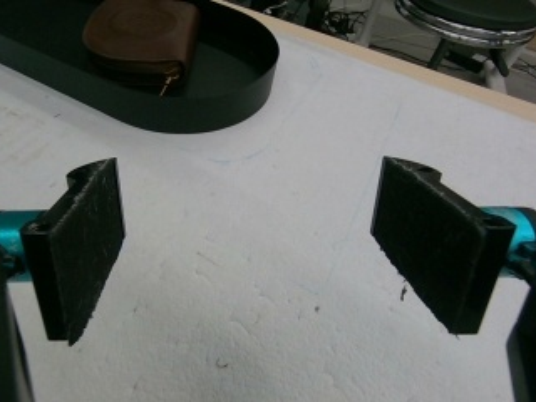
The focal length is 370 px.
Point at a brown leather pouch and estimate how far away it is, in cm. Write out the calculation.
Position in the image: (139, 37)
Endpoints: (87, 23), (193, 54)
Size in the image = √((193 − 87)² + (54 − 23)²) = 110 px
True size ≈ 8.8 cm
Depth = focal length × true size ÷ size in the image = 370 × 8.8 ÷ 110 = 29.6 cm
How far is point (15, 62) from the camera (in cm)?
28.2
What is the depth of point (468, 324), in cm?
7.8
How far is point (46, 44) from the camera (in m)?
0.317
